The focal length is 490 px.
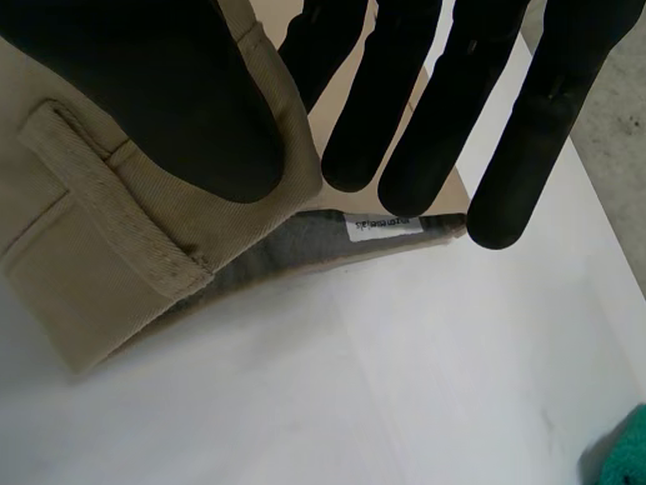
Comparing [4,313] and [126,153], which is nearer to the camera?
[126,153]

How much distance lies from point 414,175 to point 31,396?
135 mm

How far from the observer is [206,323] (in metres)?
0.203

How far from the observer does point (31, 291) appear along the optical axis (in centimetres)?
14.6

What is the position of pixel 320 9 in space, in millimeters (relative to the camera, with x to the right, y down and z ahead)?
(-1, -63, 132)

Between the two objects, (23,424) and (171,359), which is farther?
(171,359)

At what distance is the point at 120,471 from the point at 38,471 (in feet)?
0.079

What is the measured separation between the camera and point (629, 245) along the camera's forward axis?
630 millimetres

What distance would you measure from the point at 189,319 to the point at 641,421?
16.04 inches

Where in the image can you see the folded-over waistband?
(84, 236)

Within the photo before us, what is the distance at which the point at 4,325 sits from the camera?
6.27 inches

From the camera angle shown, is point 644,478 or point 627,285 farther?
point 627,285

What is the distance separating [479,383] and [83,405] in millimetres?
231

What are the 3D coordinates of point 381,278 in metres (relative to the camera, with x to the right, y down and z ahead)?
(0.034, 0.020, 0.282)

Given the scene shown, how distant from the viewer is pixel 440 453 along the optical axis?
0.265 meters

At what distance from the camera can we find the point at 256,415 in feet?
0.662

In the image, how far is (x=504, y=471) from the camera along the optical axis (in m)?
0.296

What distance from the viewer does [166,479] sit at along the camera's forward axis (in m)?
0.172
